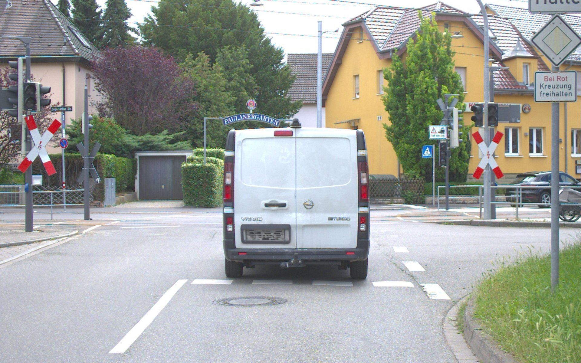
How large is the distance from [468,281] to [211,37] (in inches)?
2023

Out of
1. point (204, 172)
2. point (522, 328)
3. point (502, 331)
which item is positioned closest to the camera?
point (522, 328)

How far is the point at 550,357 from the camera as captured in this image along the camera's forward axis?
22.9 feet

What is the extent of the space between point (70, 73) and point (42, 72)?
146 centimetres

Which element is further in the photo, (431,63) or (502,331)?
(431,63)

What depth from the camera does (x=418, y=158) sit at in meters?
51.9

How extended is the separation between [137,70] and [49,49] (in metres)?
4.98

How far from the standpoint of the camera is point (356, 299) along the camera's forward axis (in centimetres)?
1157

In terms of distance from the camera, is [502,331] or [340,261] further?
[340,261]

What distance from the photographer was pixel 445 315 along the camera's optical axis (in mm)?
10494

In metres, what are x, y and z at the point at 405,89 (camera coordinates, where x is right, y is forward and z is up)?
(5.84, 52.07, 4.38)

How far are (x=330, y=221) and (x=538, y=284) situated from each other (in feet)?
8.58

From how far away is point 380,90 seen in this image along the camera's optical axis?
186 feet

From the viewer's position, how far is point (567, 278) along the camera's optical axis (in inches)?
442

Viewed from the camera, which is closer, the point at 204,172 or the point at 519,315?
the point at 519,315

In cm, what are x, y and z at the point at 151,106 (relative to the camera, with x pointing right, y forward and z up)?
(-704, 5323, 362)

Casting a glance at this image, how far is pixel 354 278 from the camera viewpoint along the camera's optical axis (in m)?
13.7

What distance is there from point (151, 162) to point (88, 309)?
40851mm

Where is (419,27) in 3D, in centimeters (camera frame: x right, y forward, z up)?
(692, 5476, 787)

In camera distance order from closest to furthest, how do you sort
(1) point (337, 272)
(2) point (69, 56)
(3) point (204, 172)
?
(1) point (337, 272) < (3) point (204, 172) < (2) point (69, 56)

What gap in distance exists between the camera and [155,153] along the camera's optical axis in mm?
51191

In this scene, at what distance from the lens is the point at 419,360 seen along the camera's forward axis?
8270mm

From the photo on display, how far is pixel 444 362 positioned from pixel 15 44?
51.2m
